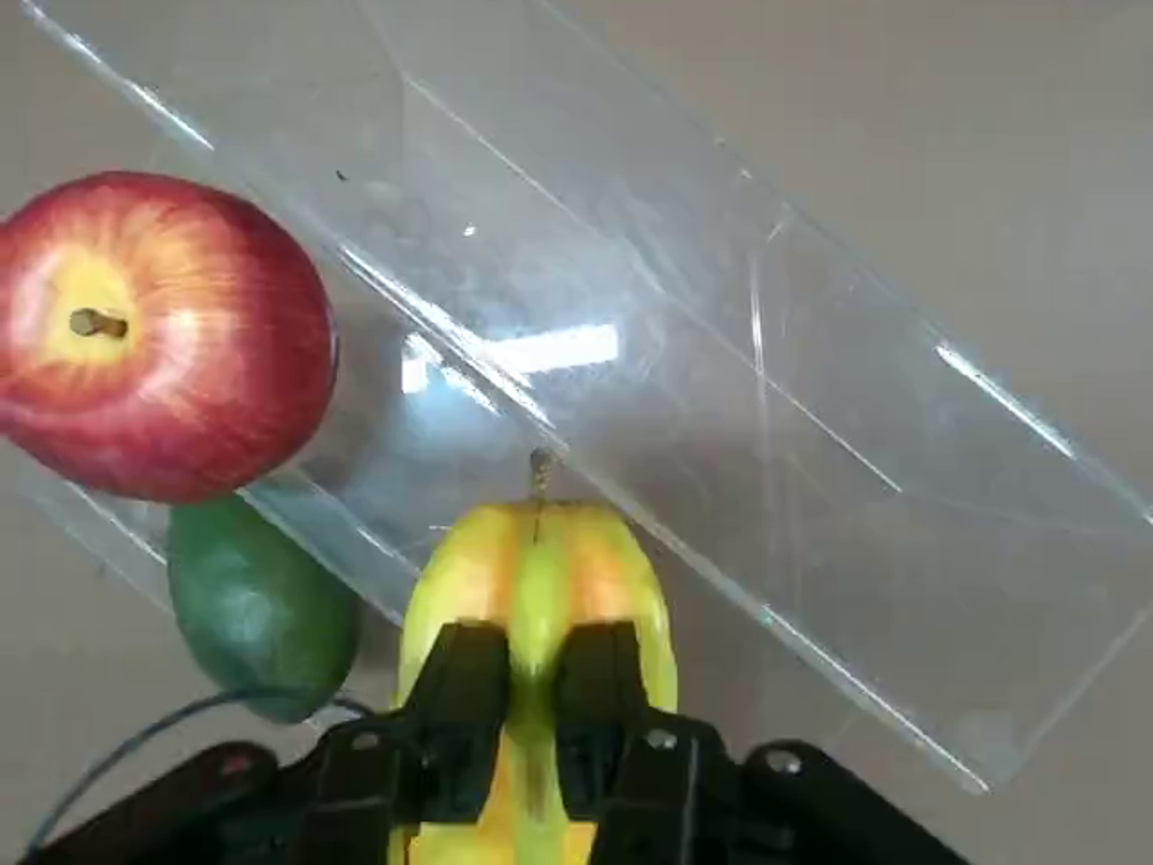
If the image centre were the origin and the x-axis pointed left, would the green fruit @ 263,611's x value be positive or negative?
positive
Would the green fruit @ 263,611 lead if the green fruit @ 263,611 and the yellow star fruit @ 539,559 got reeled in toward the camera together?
no
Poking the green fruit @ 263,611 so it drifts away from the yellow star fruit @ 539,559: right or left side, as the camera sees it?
right
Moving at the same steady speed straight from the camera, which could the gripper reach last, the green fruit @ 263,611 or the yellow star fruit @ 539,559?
the green fruit
